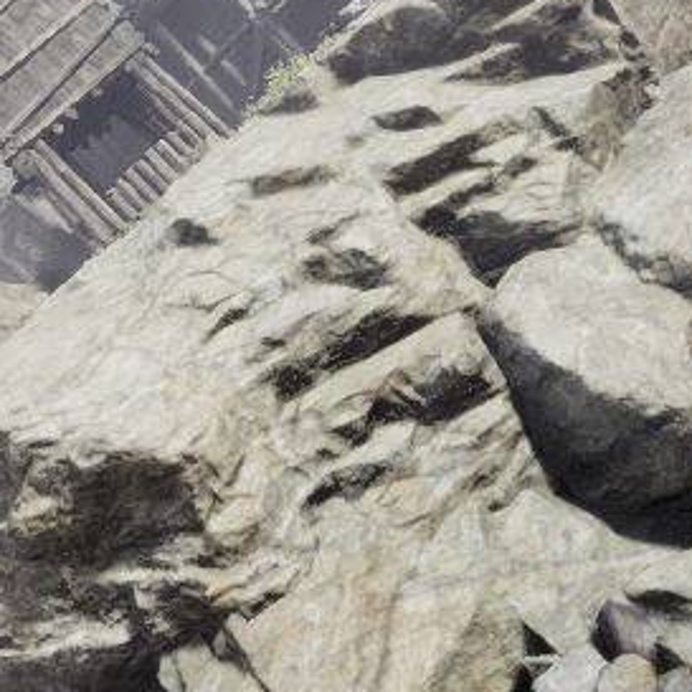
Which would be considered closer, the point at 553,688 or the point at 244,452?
the point at 553,688

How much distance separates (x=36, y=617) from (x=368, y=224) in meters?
5.34

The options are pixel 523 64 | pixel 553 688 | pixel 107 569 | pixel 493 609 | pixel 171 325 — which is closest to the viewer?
pixel 553 688

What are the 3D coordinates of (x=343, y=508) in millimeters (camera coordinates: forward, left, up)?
(8430, 18, -1566)

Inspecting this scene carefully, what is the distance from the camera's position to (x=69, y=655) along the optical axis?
335 inches

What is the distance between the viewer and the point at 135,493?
792cm

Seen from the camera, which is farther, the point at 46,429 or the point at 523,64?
the point at 523,64

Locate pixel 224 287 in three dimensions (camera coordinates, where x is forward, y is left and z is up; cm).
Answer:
(919, 137, 71)

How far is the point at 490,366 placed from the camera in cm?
888

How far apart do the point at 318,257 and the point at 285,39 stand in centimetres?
1454

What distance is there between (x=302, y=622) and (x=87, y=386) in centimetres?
317

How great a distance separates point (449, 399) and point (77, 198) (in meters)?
10.8

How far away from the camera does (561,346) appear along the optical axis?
837cm

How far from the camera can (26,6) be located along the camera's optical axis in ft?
52.8

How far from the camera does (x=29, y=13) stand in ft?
52.8

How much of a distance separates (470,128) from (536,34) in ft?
8.58

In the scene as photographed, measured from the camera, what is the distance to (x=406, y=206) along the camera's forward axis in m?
9.87

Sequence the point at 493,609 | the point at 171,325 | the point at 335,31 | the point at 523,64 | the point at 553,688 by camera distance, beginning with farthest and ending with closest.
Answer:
the point at 335,31 → the point at 523,64 → the point at 171,325 → the point at 493,609 → the point at 553,688

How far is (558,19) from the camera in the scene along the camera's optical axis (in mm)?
11234

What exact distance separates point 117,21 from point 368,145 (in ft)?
29.2

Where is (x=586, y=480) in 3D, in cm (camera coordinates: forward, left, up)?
(849, -247, -131)

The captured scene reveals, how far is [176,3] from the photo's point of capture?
72.3ft

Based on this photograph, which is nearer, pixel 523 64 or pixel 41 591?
pixel 41 591
